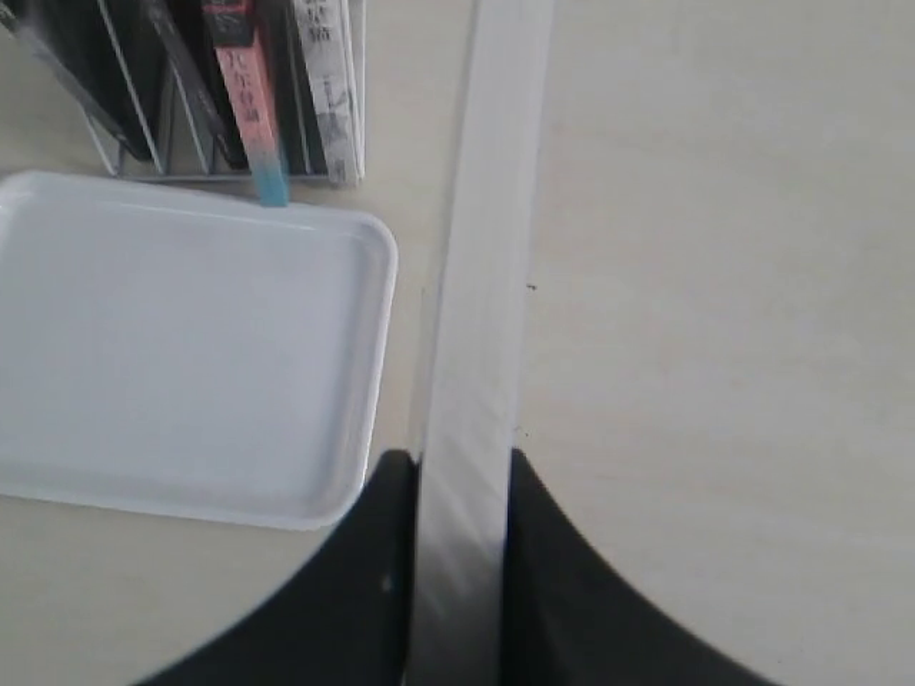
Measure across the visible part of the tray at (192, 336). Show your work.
Physical size: about 19.4 cm
Opposite edges: (161, 513), (202, 194)
Size in pixels = sqrt((202 - 161)^2 + (513 - 194)^2) = 322 px
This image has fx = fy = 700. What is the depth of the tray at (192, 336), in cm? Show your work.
Distance from the camera = focal length * physical size / size in pixels = 700 * 19.4 / 322 = 42.2 cm
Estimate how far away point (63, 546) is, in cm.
39.7
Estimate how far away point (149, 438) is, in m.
0.41
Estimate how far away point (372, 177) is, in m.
0.47
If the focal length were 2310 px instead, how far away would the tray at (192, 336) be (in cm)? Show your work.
Distance from the camera = focal length * physical size / size in pixels = 2310 * 19.4 / 322 = 139.2 cm
